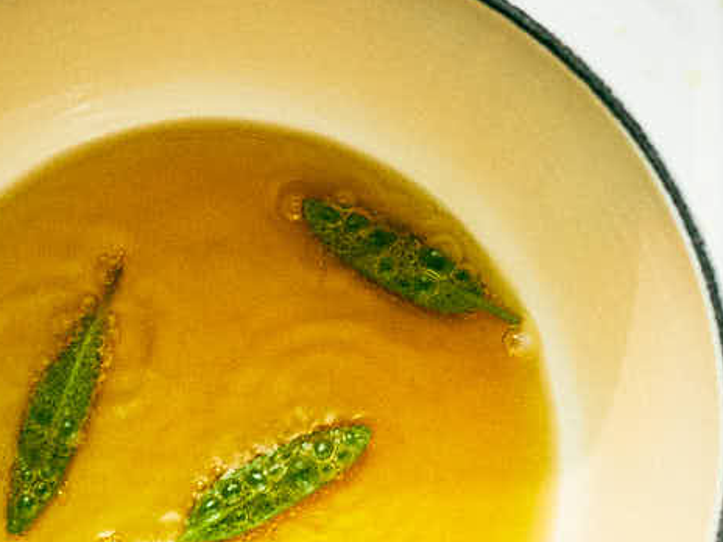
<question>Before I go further, how long is the fried sage leaf @ (59, 413)? A rough figure will do.</question>
<answer>6 cm</answer>
<question>What's the camera's distance to the fried sage leaf @ (59, 413)? A rough figure will do.</question>
<answer>54 cm</answer>
